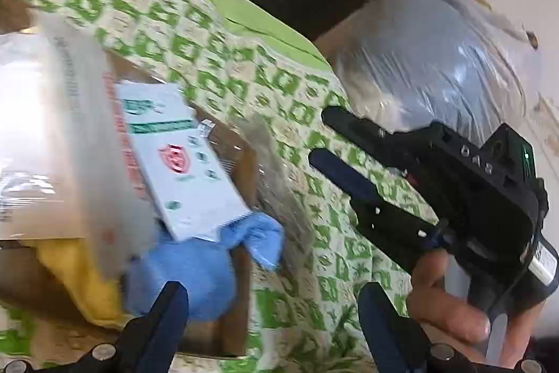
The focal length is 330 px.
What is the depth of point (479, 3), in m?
0.490
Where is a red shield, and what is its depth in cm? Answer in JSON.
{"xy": [174, 157], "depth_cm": 21.1}
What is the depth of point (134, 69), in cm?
24.3
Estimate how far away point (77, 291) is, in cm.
15.6
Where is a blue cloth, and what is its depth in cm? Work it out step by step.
Pixel: (200, 264)
Endpoints: (198, 238), (213, 319)
Span in the image = √((213 − 198)² + (319 − 238)²) = 82 px
Real span ≈ 5.3 cm
Distance = focal length × real span ÷ span in the image = 330 × 5.3 ÷ 82 = 21.3 cm
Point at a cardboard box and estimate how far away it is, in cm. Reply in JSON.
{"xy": [11, 277], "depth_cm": 14.4}
